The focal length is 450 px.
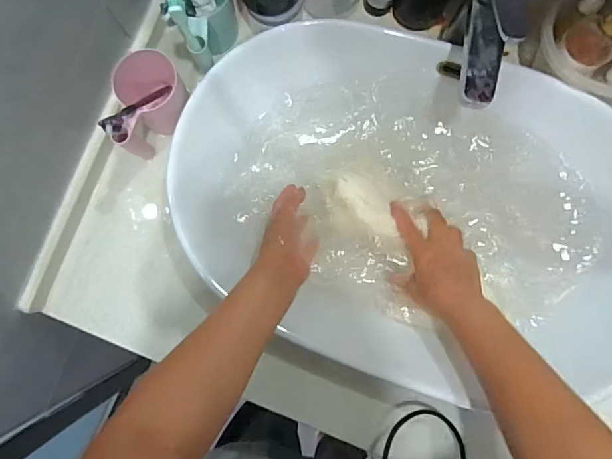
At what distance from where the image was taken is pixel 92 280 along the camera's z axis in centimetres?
56.2

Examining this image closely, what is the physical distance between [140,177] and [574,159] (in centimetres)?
54.7

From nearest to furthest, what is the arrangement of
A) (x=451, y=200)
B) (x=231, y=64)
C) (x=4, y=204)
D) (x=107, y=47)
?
1. (x=4, y=204)
2. (x=107, y=47)
3. (x=231, y=64)
4. (x=451, y=200)

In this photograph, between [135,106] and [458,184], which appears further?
[458,184]

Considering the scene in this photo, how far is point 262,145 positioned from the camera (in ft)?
1.950

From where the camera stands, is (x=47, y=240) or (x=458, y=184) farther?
(x=458, y=184)

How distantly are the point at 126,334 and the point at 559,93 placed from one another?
1.988 ft

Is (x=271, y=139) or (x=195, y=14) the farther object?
(x=271, y=139)

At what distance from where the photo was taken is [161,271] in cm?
57.2

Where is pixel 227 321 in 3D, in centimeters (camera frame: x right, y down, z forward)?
(-7.3, 8.4, 41.2)

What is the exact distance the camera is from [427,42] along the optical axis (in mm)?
556

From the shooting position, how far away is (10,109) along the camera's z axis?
409mm

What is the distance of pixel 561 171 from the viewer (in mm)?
580

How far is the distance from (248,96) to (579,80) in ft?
1.274

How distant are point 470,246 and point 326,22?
340 mm

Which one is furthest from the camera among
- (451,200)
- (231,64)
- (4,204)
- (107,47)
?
(451,200)

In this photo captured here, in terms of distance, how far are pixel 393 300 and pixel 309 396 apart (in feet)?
0.521

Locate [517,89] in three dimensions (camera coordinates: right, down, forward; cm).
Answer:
(25.7, -17.3, 56.8)

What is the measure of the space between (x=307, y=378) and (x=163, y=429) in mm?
269

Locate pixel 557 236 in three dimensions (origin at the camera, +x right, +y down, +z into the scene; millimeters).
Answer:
(309, 7, 591)

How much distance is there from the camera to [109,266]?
56.6cm

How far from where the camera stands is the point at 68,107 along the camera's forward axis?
47.8cm

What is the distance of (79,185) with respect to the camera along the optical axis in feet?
1.795
